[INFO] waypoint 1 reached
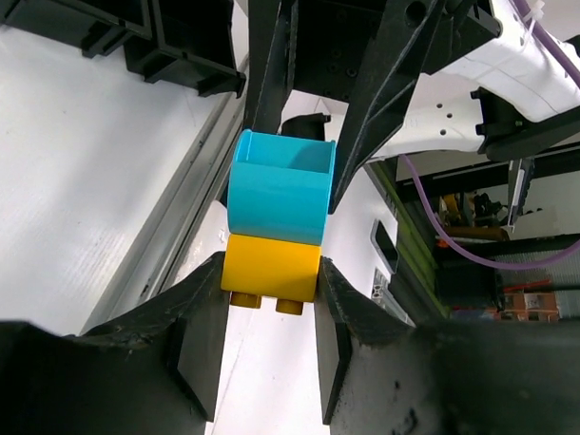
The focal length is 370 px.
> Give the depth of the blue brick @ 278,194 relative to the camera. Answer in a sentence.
The blue brick @ 278,194 sits 12.4 cm from the camera.
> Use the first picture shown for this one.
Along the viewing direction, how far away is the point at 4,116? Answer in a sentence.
The camera is separated from the point at 4,116 by 33.8 cm.
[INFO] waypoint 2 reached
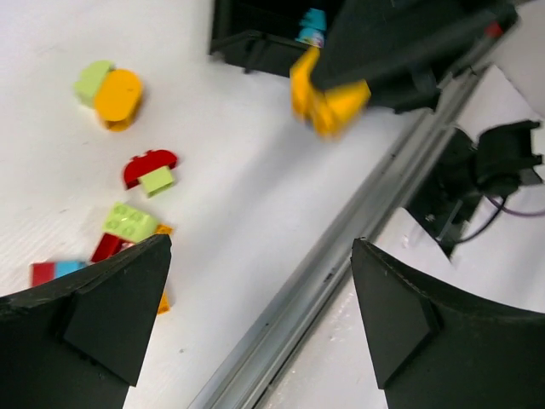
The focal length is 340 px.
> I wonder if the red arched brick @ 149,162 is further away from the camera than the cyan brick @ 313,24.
No
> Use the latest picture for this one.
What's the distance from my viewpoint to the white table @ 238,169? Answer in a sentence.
From where the picture was taken, the white table @ 238,169 is about 42.5 cm away.
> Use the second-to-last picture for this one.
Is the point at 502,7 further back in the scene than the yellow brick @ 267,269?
Yes
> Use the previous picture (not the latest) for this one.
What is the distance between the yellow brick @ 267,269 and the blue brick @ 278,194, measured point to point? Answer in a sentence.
The vector from the yellow brick @ 267,269 to the blue brick @ 278,194 has a length of 2.7 cm.
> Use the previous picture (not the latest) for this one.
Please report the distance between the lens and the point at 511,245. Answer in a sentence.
In camera coordinates, the point at 511,245 has a depth of 403.4 cm.
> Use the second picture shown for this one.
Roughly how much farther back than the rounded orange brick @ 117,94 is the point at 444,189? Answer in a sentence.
The range offset of the point at 444,189 beyond the rounded orange brick @ 117,94 is 17.2 cm.
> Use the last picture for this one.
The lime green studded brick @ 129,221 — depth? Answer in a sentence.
The camera sees the lime green studded brick @ 129,221 at a depth of 33.2 cm.
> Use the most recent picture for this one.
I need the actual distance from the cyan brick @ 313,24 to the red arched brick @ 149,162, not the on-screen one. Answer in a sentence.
The cyan brick @ 313,24 and the red arched brick @ 149,162 are 30.3 cm apart.
